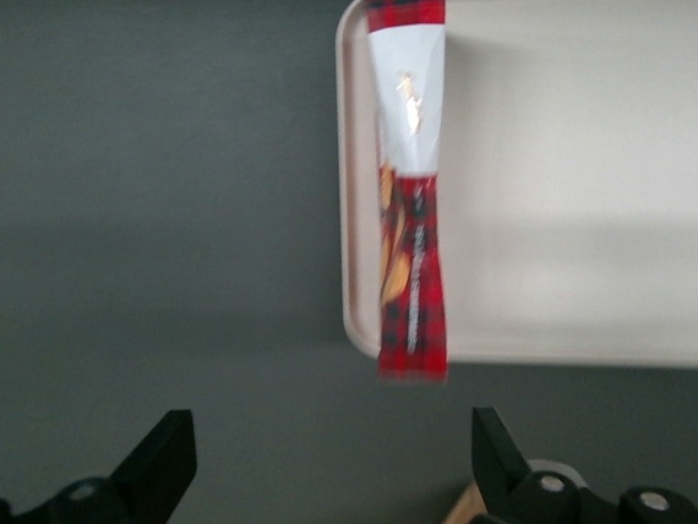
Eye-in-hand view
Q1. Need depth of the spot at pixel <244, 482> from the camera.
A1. 43.4 cm

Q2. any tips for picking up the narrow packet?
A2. Grip it gently around the middle so you don't crush what's inside.

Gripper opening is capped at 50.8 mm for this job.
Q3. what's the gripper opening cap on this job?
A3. It's capped at 50.8 mm.

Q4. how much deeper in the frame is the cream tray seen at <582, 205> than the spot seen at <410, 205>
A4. 8.5 cm

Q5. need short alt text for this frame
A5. Plaid snack packet on a tray's edge

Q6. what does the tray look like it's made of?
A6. Probably smooth plastic

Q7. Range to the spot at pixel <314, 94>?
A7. 34.4 cm

